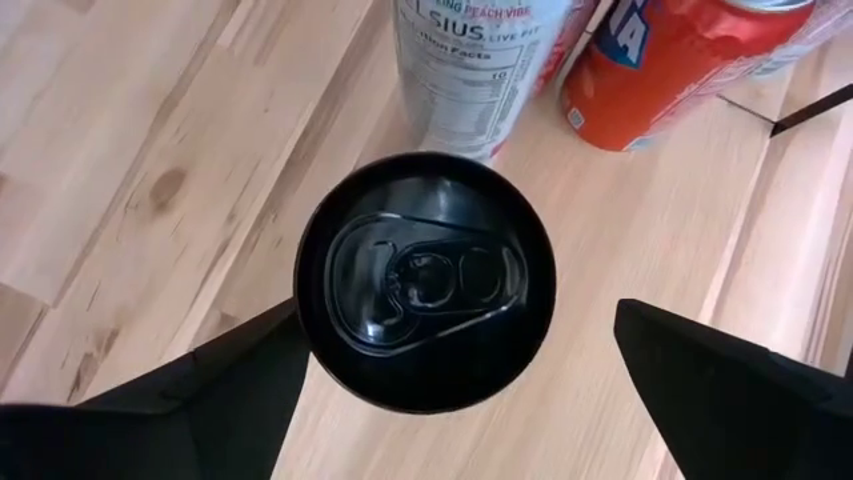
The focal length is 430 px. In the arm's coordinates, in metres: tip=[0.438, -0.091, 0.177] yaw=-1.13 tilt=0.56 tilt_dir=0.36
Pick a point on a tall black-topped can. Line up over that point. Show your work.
Tall black-topped can: pixel (425, 279)
Spot straight below the gripper: (477, 314)
Error right in the picture ≈ -0.014 m
Error up in the picture ≈ 0.009 m
Picture right, in the arm's axes = (cos(yaw), sin(yaw)) = (cos(-1.13), sin(-1.13)) = (0.427, -0.904)
Picture up, in the arm's axes = (-sin(yaw), cos(yaw)) = (0.904, 0.427)
Move = error right × picture right + error up × picture up = -0.014 × (0.427, -0.904) + 0.009 × (0.904, 0.427) = (0.002, 0.016) m
New position = tip + move = (0.438, -0.091) + (0.002, 0.016) = (0.440, -0.075) m
Distance to move = √(0.002² + 0.016²) = 0.016 m
Lined up already (within 0.02 m)? 0.016 < 0.02, so yes
